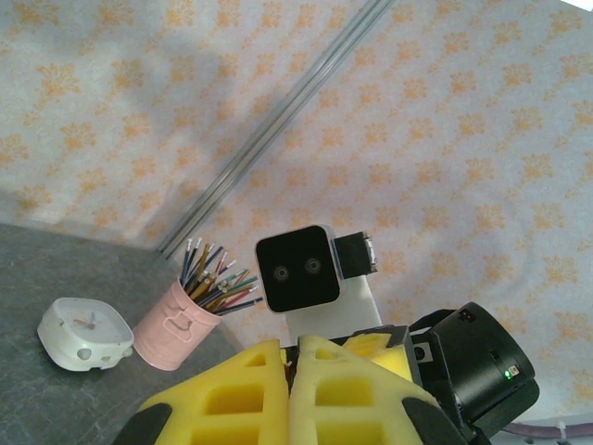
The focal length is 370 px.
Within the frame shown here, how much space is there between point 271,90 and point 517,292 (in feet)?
2.057

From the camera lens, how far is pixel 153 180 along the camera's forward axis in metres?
0.736

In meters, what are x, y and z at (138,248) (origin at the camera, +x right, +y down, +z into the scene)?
(-0.332, 0.055, 0.785)

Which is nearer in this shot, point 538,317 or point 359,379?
point 359,379

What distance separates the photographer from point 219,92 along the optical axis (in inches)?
27.68

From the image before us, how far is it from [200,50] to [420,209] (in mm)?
500

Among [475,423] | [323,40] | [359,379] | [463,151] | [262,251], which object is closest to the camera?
[359,379]

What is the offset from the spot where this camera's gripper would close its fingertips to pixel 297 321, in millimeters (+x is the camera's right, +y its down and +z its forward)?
(2, 19, 107)

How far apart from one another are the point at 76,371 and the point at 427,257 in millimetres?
593

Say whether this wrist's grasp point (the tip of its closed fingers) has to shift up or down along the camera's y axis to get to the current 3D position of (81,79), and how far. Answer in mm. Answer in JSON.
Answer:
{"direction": "up", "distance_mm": 239}

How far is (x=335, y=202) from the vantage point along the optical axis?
0.786m

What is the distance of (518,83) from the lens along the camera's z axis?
0.700 meters

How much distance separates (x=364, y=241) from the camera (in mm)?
195

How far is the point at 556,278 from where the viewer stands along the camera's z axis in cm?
61.9

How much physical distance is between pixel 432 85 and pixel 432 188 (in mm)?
224

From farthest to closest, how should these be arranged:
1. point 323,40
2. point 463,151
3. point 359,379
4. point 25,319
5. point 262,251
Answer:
point 323,40 → point 463,151 → point 25,319 → point 262,251 → point 359,379

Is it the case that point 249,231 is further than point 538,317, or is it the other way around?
point 249,231

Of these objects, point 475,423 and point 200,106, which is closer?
point 475,423

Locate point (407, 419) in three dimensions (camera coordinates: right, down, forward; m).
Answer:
(0.018, 0.031, 0.057)

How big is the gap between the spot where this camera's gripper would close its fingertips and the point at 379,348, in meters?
0.044

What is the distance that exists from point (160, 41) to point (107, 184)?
0.893 ft

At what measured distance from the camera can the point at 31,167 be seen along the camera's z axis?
0.544 metres

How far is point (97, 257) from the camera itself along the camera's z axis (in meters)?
0.643

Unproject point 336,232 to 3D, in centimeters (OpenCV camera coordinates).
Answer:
(9.5, 1.9, 77.2)

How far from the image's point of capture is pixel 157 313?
0.522 metres

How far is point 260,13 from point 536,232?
628 mm

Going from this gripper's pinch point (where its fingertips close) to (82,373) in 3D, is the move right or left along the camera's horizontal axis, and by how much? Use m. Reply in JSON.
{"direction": "left", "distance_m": 0.247}
